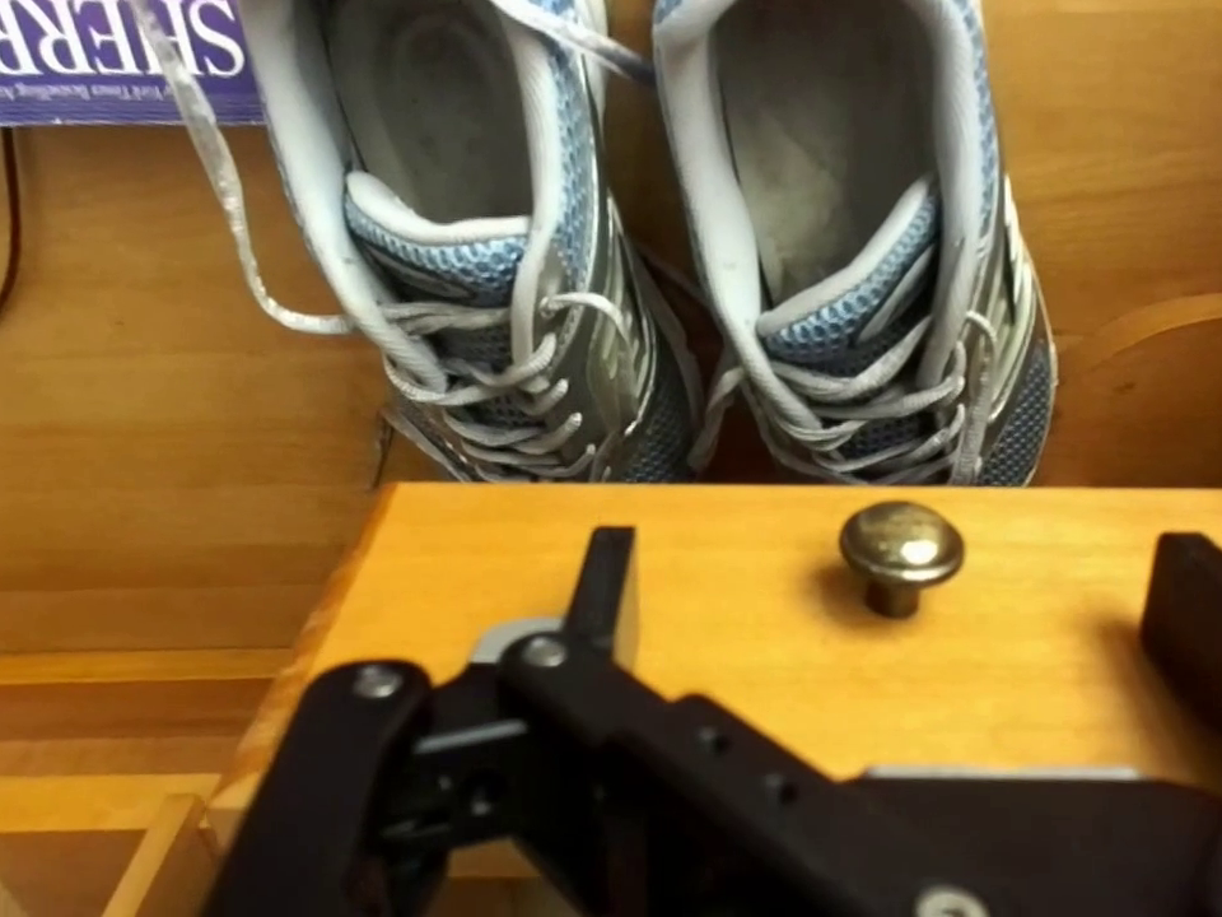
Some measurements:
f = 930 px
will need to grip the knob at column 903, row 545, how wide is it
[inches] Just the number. 0.8
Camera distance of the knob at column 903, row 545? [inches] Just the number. 6.4
